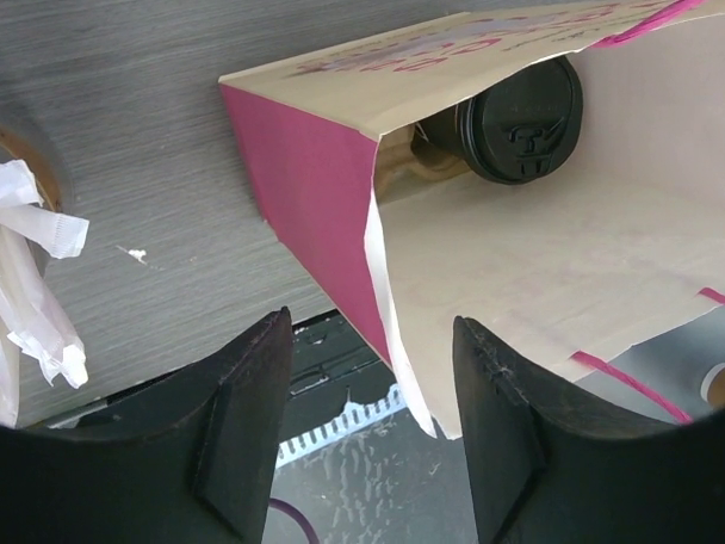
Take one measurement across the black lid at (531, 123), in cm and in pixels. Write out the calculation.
Actual span ≈ 8.7 cm
Opposite edges: (466, 156), (582, 98)
Span in pixels = √((582 − 466)² + (156 − 98)²) = 130 px
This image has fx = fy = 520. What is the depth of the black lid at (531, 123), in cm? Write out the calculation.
Distance from the camera = focal length × actual span ÷ span in pixels = 520 × 8.7 ÷ 130 = 34.8 cm
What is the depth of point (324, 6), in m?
0.373
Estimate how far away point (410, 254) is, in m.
0.311
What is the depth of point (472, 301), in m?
0.255
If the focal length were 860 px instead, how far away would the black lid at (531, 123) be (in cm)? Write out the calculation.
Distance from the camera = focal length × actual span ÷ span in pixels = 860 × 8.7 ÷ 130 = 57.6 cm
